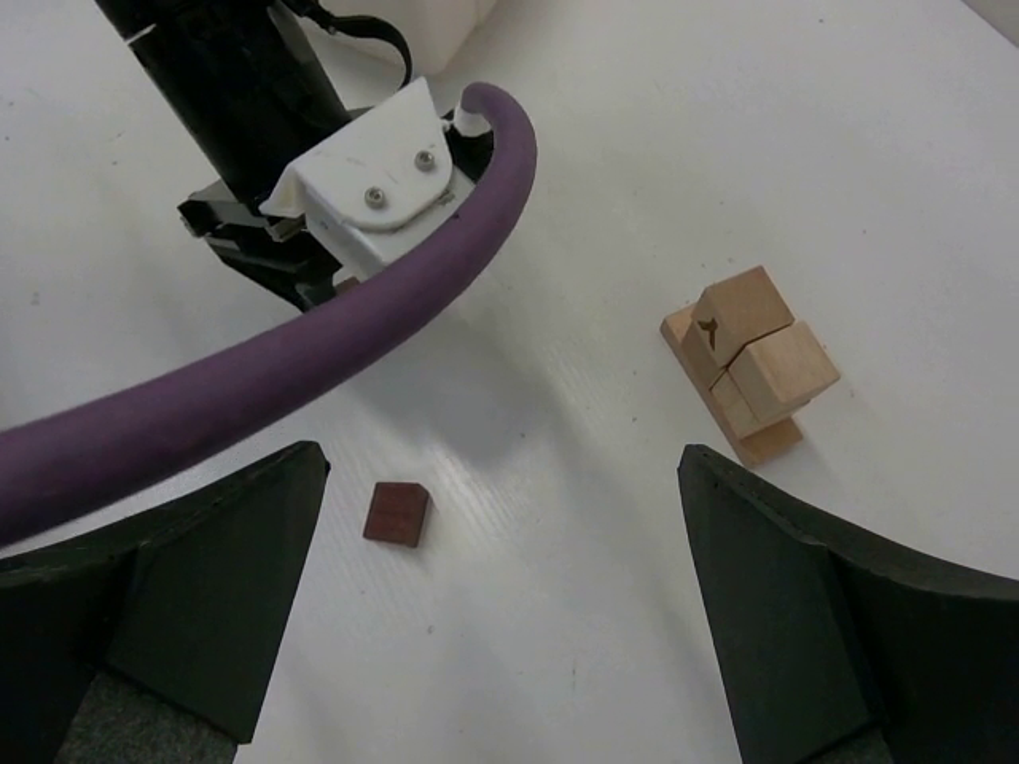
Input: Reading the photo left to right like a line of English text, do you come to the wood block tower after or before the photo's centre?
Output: After
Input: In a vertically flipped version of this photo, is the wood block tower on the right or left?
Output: Right
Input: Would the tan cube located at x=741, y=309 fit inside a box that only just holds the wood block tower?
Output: Yes
